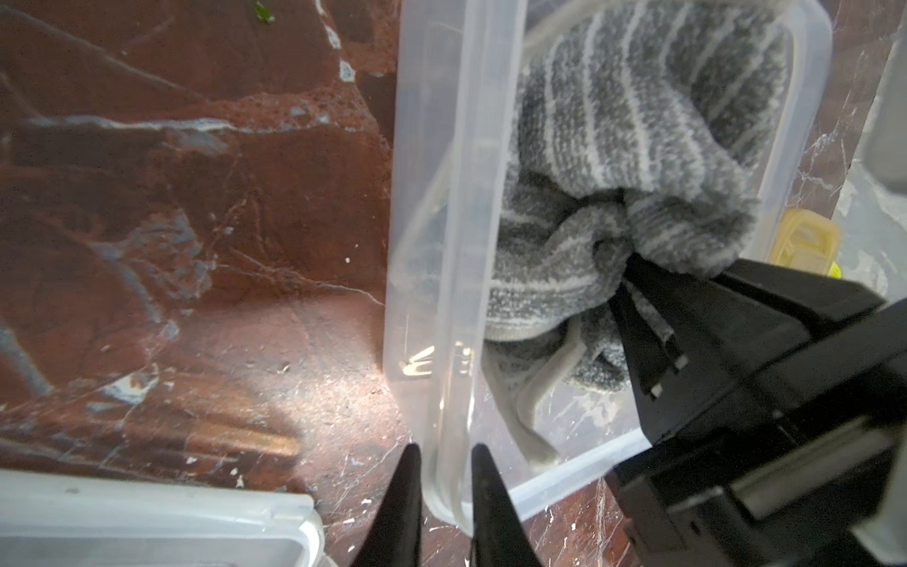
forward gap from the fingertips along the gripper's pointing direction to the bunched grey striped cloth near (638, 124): 3.3 cm
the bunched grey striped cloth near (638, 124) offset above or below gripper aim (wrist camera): 8.5 cm up
